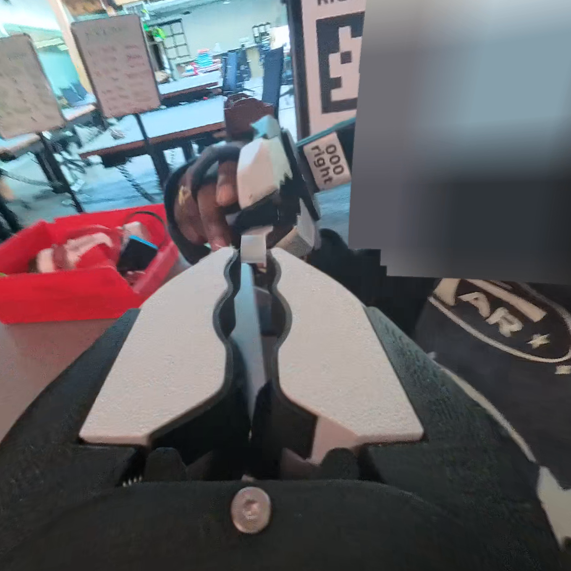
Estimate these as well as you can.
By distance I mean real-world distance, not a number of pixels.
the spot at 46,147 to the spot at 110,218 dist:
1067mm
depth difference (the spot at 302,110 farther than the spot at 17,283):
148mm
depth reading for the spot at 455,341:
297mm
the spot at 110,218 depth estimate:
619mm
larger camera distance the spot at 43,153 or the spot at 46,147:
the spot at 43,153
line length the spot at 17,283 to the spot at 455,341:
553mm
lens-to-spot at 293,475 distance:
288mm
